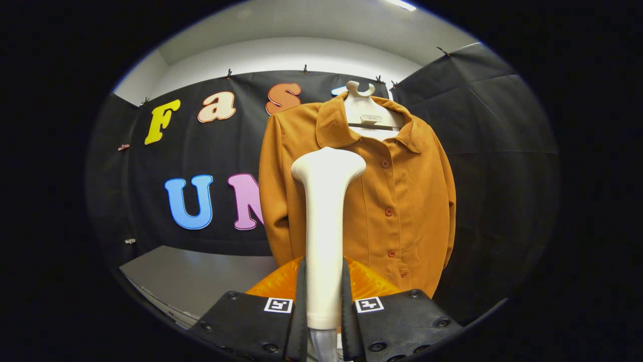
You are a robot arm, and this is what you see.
Q: Hey, which is nearer the camera, the spot at [194, 153] or the orange shirt at [397, 201]?
A: the orange shirt at [397, 201]
Q: Depth to the spot at [244, 109], please. Roughly is fine.
A: ~29 inches
Q: Depth estimate for the steamer, please. Roughly is fine.
A: ~5 inches
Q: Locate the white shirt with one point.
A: I can't find the white shirt in this picture.
Q: From the camera, how far is the spot at [234, 144]? Roughly is fine.
A: ~29 inches
